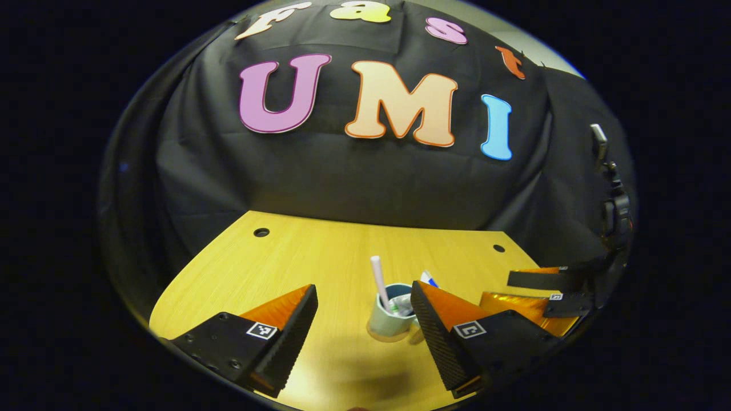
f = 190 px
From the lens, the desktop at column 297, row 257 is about 44.9 centimetres away.
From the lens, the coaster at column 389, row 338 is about 24.1 centimetres away.
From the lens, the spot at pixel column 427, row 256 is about 50.7 centimetres away.
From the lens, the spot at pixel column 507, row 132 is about 49.1 centimetres away.
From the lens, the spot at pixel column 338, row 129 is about 49.8 centimetres away.
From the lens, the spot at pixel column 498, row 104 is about 44.4 centimetres away.
